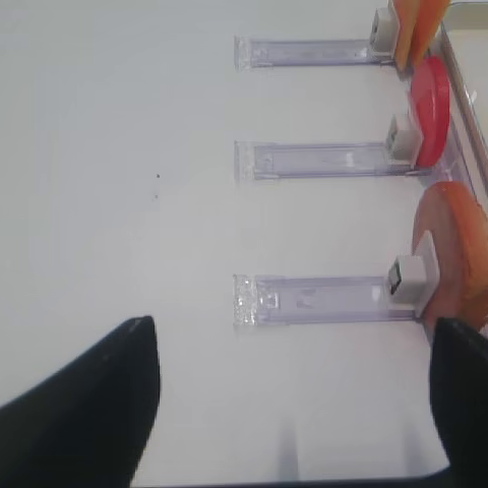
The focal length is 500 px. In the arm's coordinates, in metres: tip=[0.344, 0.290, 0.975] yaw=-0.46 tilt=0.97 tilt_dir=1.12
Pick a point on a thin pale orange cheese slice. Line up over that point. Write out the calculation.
Thin pale orange cheese slice: pixel (419, 35)
Spot straight below the gripper: (298, 467)
Error right in the image ≈ 0.113 m
Error up in the image ≈ 0.339 m
Image right, in the arm's axes = (cos(yaw), sin(yaw)) = (cos(-0.46), sin(-0.46)) = (0.896, -0.444)
Image up, in the arm's axes = (-sin(yaw), cos(yaw)) = (0.444, 0.896)
Move = error right × image right + error up × image up = 0.113 × (0.896, -0.444) + 0.339 × (0.444, 0.896) = (0.252, 0.254) m
Goal = tip + move = (0.344, 0.290) + (0.252, 0.254) = (0.596, 0.544) m
Distance to move = √(0.252² + 0.254²) = 0.358 m
Lined up before the move (within 0.02 m)? 0.358 ≥ 0.02, so no
